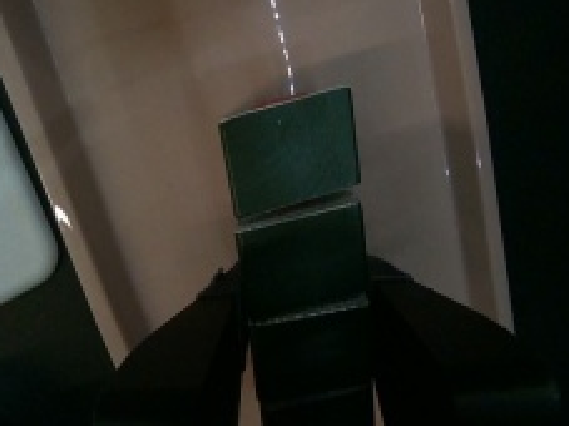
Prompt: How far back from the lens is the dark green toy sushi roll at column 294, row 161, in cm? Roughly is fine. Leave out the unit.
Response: 11

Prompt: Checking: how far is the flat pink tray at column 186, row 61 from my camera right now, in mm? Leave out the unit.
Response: 139

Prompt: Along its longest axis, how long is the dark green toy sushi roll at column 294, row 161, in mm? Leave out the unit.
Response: 36

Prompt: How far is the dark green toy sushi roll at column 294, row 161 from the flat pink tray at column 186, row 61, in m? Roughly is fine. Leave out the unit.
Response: 0.06

